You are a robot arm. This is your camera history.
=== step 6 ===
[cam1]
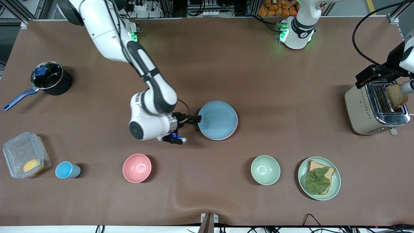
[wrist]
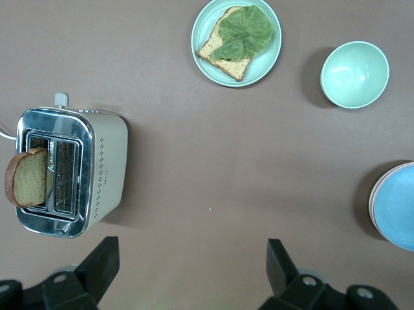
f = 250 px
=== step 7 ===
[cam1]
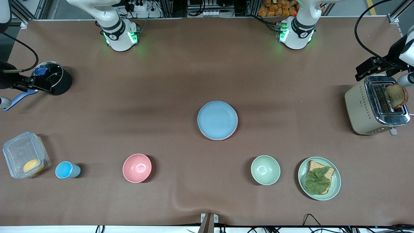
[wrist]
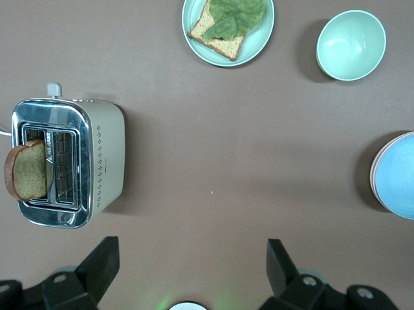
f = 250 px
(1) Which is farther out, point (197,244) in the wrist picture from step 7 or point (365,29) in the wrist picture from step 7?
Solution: point (197,244) in the wrist picture from step 7
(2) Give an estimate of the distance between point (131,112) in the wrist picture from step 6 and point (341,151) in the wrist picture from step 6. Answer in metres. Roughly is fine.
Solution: 0.52m
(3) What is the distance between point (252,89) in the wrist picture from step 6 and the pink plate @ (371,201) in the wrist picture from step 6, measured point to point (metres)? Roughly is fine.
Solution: 0.38m
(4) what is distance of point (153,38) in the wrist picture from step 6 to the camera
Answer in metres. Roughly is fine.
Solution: 0.59m
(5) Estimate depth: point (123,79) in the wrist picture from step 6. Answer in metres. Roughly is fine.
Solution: 0.61m
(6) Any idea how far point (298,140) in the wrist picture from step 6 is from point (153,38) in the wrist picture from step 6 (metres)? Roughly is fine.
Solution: 0.42m
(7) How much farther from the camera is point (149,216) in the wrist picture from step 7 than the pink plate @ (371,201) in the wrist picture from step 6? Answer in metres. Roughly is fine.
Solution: 0.09m
